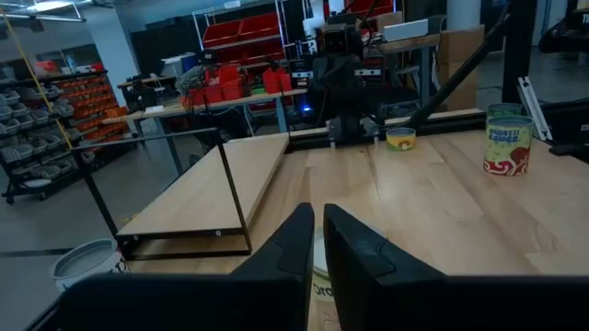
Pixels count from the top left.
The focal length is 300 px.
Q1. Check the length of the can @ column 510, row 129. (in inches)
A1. About 3.8 in.

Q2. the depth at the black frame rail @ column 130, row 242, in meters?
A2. About 0.438 m.

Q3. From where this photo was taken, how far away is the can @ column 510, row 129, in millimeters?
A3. About 464 mm.

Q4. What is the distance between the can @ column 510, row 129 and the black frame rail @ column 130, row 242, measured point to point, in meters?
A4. About 0.607 m.

